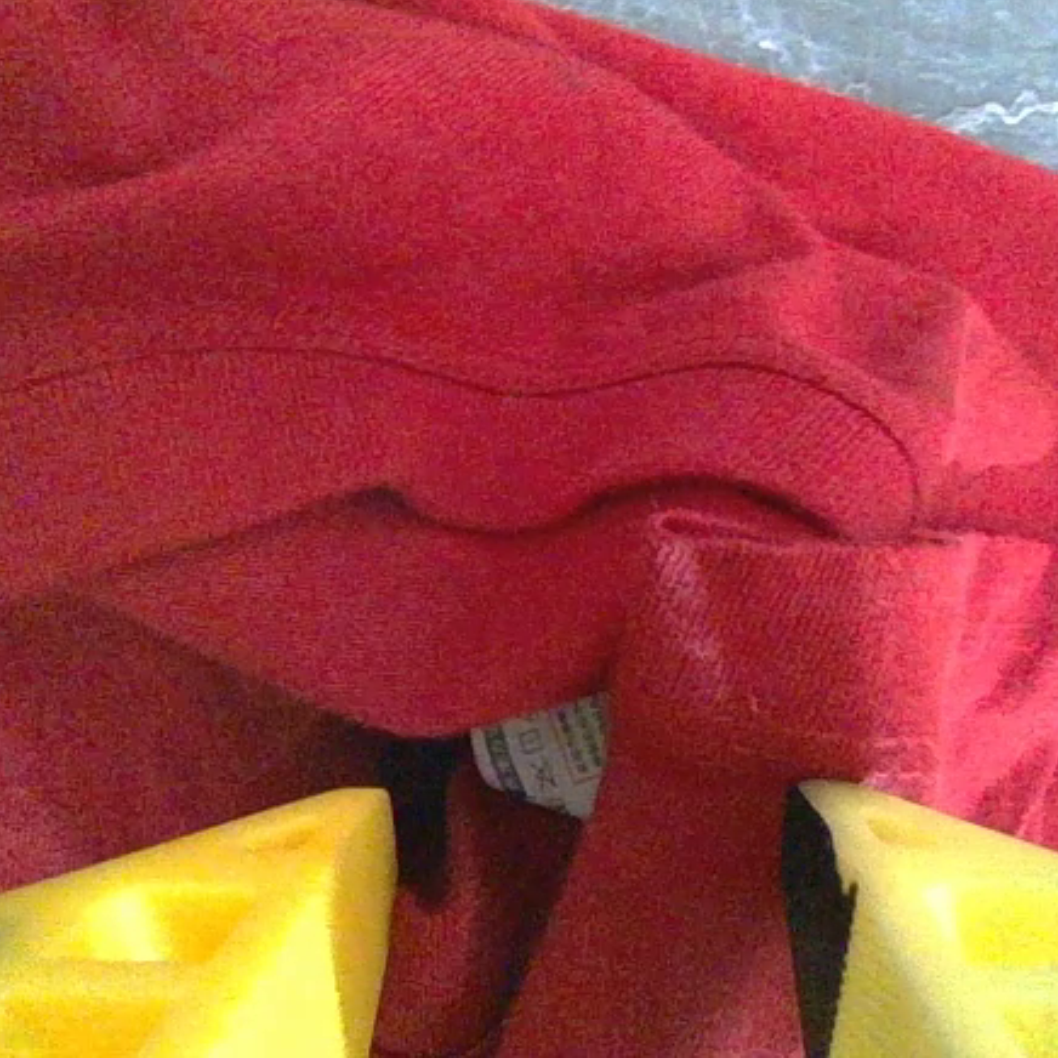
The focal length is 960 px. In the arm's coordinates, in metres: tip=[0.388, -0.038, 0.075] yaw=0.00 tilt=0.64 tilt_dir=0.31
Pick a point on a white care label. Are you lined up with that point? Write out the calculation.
White care label: at (552, 755)
Going straight down, the gripper lands at: (494, 749)
Gap right in the picture ≈ 0.006 m
Gap up in the picture ≈ -0.001 m
Picture right, in the arm's axes = (cos(yaw), sin(yaw)) = (cos(0.00), sin(0.00)) = (1.000, 0.000)
Picture up, in the arm's axes = (-sin(yaw), cos(yaw)) = (0.000, 1.000)
Move = gap right · picture right + gap up · picture up = 0.006 · (1.000, 0.000) + (-0.001) · (0.000, 1.000) = (0.006, -0.001) m
Target = tip + move = (0.388, -0.038) + (0.006, -0.001) = (0.394, -0.039) m
Length of the move = √(0.006² + (-0.001)²) = 0.006 m
Lined up (within 0.02 m)? 0.006 < 0.02, so yes
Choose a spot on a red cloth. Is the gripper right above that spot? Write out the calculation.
Red cloth: at (418, 258)
Going straight down, the gripper lands at: (494, 749)
Gap right in the picture ≈ 0.002 m
Gap up in the picture ≈ 0.054 m
Picture right, in the arm's axes = (cos(yaw), sin(yaw)) = (cos(0.00), sin(0.00)) = (1.000, 0.000)
Picture up, in the arm's axes = (-sin(yaw), cos(yaw)) = (0.000, 1.000)
Move = gap right · picture right + gap up · picture up = 0.002 · (1.000, 0.000) + 0.054 · (0.000, 1.000) = (0.002, 0.054) m
Target = tip + move = (0.388, -0.038) + (0.002, 0.054) = (0.390, 0.016) m
Length of the move = √(0.002² + 0.054²) = 0.054 m
Lined up (within 0.02 m)? 0.054 ≥ 0.02, so no
